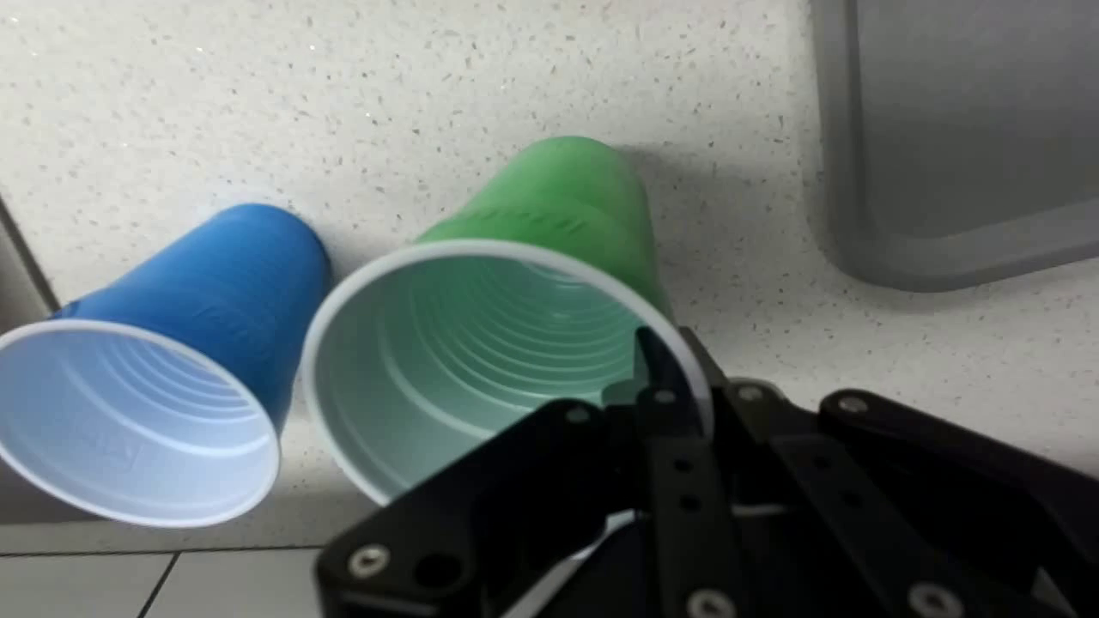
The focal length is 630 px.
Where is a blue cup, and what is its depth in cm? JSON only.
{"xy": [147, 380], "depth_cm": 25.2}
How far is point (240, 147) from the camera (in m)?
0.27
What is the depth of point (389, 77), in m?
0.26
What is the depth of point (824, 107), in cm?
24.7
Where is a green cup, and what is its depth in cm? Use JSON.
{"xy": [478, 327], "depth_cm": 21.4}
